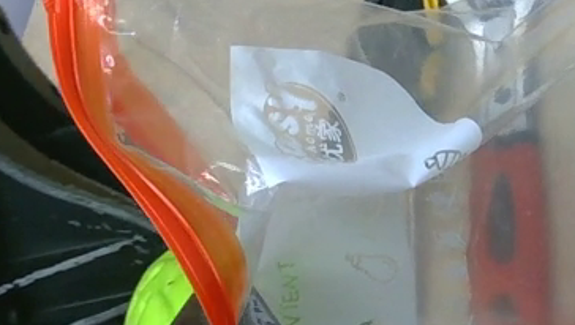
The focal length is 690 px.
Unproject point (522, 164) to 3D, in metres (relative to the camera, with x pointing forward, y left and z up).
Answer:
(0.325, -0.108, -0.001)

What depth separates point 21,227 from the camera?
0.700 ft

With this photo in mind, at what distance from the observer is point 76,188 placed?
0.210 metres

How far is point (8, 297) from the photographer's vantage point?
216 millimetres

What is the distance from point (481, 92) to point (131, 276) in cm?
19.3

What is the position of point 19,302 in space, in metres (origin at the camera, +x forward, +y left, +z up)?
(0.219, 0.087, -0.045)

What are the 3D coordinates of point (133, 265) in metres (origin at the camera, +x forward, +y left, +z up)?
(0.226, 0.051, -0.034)

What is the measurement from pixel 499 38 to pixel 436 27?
0.098 ft

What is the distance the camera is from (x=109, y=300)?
0.743ft

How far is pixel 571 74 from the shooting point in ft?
1.028

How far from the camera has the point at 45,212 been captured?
214 millimetres

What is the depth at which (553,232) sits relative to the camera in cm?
31.4

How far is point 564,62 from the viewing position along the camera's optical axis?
315 millimetres

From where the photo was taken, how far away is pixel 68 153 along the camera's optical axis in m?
0.229
